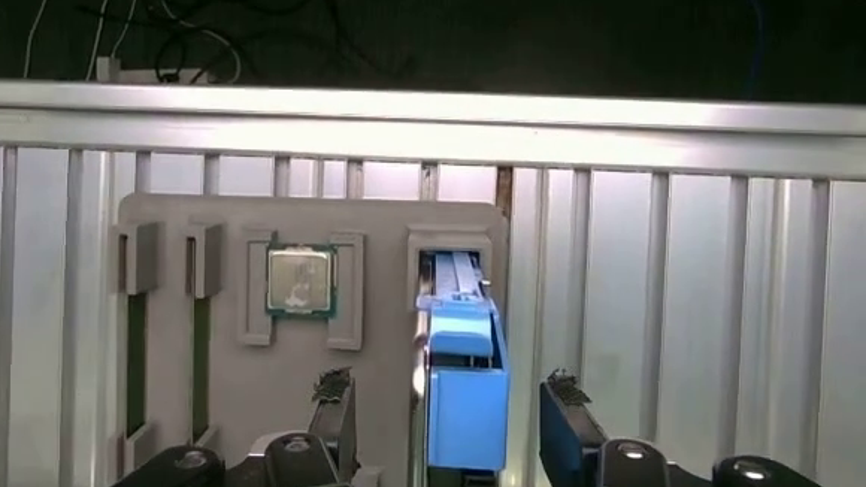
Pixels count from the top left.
Would a person facing the camera need to reach to their left to get the processor chip @ (299, 280)?
Answer:
no
If the disk were mistakenly moved to exactly where the processor chip @ (299, 280) is, would it shift to the right or left?
Answer:
left
In a depth image where larger numbers mean farther from the camera, which would have the smaller value, the processor chip @ (299, 280) or the disk?
Answer:
the disk
